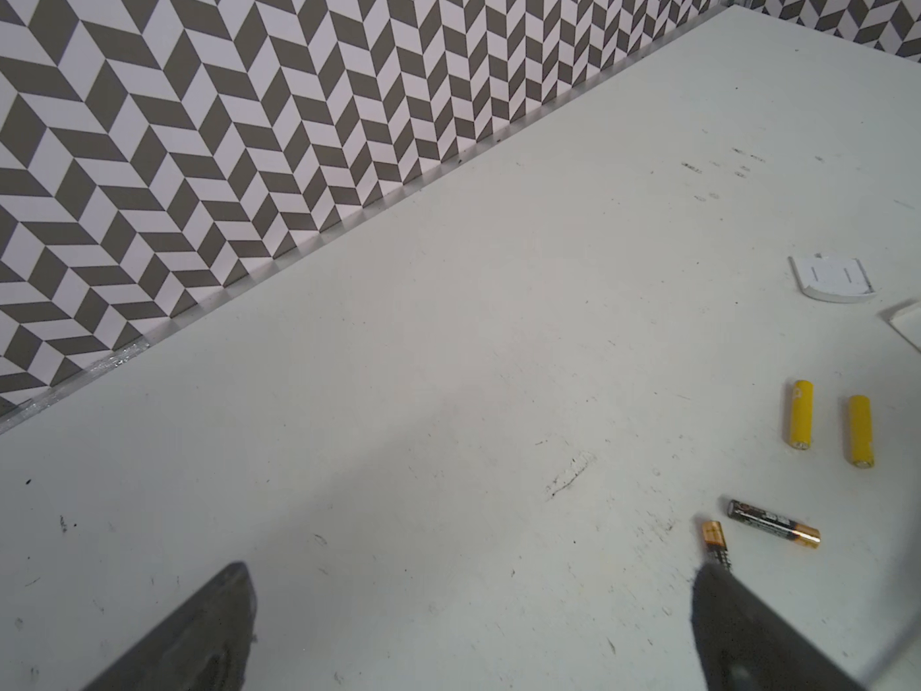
sideways offset of the black batteries from fingertips	right: 172 millimetres
TCP to the black batteries along tool axis	114 millimetres
